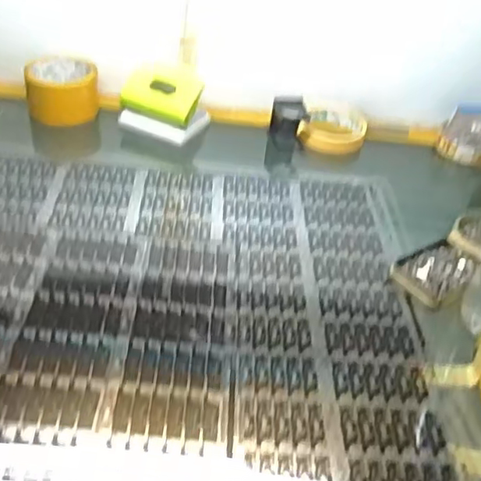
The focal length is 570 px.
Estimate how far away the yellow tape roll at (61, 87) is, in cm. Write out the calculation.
Edge pixels: (25, 91), (99, 92)
Real span: about 9.6 cm
Apparent span = sqrt((99 - 25)^2 + (92 - 91)^2) = 74 px
Distance = focal length * real span / apparent span = 570 * 9.6 / 74 = 73.9 cm
